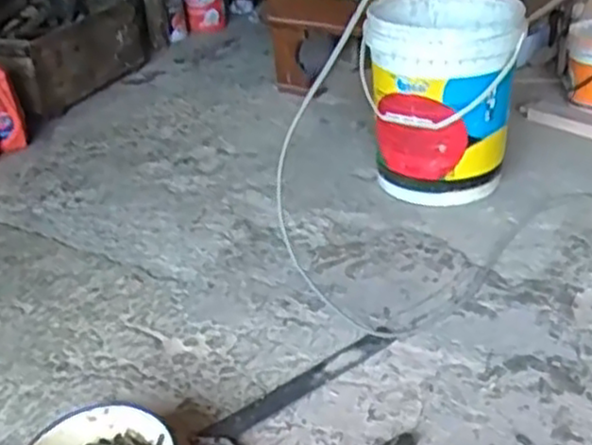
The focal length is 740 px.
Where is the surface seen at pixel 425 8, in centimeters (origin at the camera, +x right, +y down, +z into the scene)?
(27.6, -45.4, 158.1)

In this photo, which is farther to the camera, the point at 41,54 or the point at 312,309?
the point at 41,54

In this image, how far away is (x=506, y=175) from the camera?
160.1 cm

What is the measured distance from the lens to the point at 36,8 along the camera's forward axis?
235.1 cm

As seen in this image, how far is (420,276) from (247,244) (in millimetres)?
356

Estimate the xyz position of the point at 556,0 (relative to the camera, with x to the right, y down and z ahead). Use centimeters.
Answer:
(76.5, -65.2, 216.4)

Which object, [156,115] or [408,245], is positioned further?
[156,115]

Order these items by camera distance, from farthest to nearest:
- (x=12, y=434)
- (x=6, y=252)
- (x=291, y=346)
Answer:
(x=6, y=252), (x=291, y=346), (x=12, y=434)

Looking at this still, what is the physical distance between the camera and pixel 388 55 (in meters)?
1.418

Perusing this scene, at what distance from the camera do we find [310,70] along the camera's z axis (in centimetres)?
216.1

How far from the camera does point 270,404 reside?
1.044 metres

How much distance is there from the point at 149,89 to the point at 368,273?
4.059 feet

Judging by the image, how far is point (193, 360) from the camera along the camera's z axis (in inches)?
45.70

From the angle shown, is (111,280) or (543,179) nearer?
(111,280)

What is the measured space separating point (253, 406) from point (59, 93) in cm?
139.3

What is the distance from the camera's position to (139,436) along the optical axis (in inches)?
36.77

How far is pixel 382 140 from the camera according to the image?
152.0cm

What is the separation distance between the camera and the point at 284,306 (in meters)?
1.250

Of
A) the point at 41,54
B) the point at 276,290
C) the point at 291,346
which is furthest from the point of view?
the point at 41,54

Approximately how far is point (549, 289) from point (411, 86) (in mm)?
462

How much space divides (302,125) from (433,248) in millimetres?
627

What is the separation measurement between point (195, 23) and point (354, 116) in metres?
1.068

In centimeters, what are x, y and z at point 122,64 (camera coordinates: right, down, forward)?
(-54.4, -49.4, 236.4)
